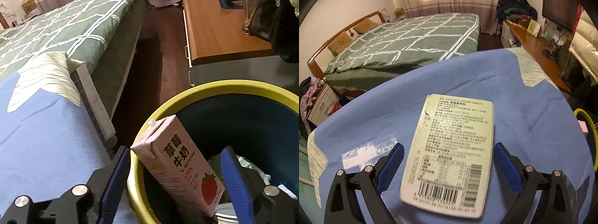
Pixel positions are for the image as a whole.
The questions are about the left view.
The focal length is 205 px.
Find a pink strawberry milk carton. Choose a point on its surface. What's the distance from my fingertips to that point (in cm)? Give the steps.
Where the fingertips would meet: at (176, 157), depth ≈ 12.9 cm
Pink strawberry milk carton: at (177, 165), depth ≈ 20.0 cm
Forward = object depth - fingertip depth = 20.0 - 12.9 = 7.1 cm
Right of the fingertips ≈ 0.1 cm
Down from the fingertips ≈ 2.9 cm
Total distance = √(forward² + right² + down²) = √(7.1² + 0.1² + 2.9²) = 7.7 cm
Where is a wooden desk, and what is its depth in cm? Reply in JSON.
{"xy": [217, 23], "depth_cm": 70.7}
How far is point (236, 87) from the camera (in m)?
0.27
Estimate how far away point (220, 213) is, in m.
0.21
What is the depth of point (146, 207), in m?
0.17
